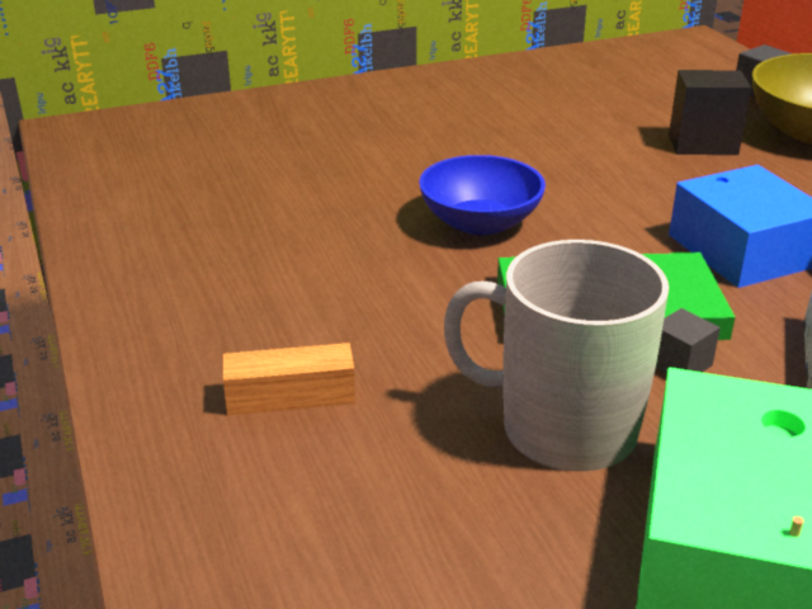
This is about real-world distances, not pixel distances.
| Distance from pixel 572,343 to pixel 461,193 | 0.335 m |
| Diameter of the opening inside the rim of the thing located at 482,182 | 0.092 m |
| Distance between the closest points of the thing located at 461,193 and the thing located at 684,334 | 0.158 m |
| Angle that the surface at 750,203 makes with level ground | 0° |
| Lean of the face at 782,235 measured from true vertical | 0° |
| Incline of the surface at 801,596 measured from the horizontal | 90° |
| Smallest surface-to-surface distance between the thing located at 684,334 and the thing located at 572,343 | 0.043 m |
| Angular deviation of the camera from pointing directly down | 57° |
